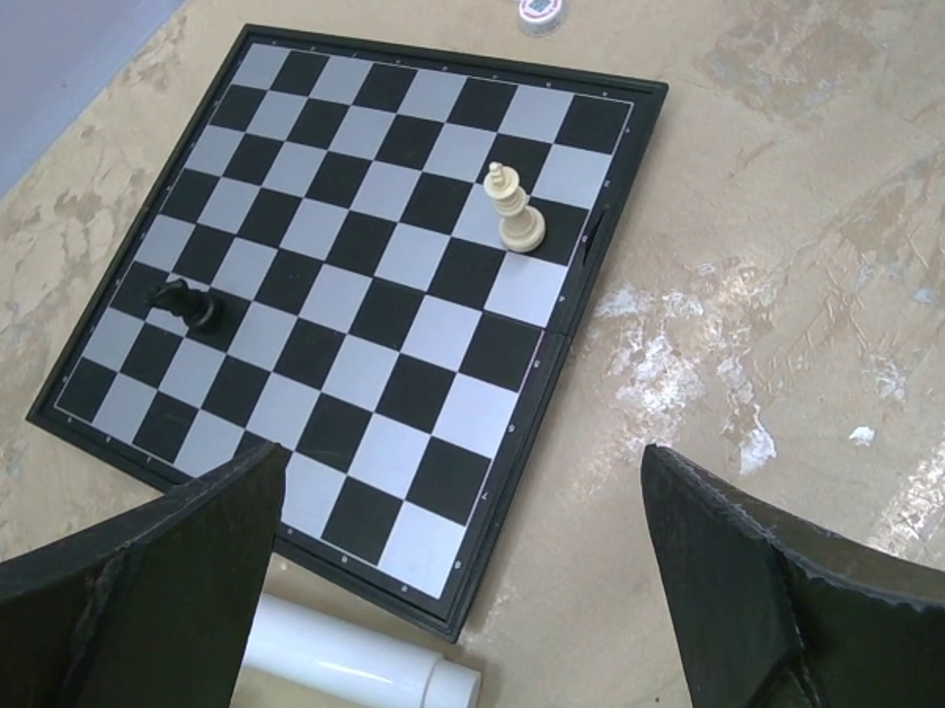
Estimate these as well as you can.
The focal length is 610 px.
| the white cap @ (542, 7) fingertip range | 354 mm |
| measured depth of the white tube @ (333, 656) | 285 mm |
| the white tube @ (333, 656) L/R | left |
